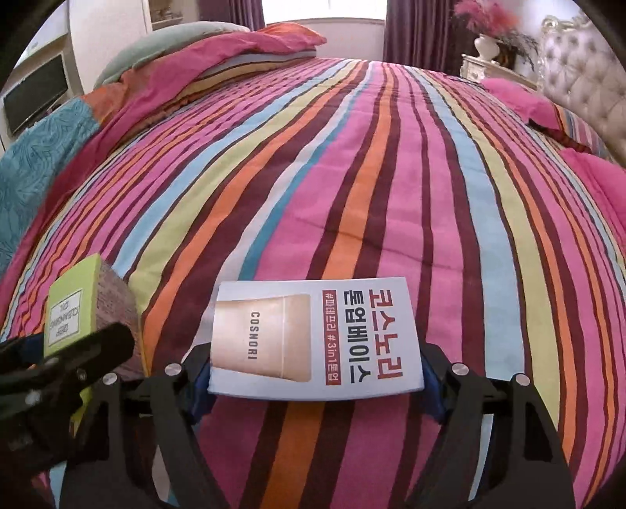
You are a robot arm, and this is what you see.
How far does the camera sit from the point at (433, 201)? 6.8in or so.
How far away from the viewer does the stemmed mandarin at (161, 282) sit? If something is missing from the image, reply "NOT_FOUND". NOT_FOUND
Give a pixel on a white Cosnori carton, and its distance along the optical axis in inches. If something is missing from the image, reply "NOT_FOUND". (317, 336), 3.4in
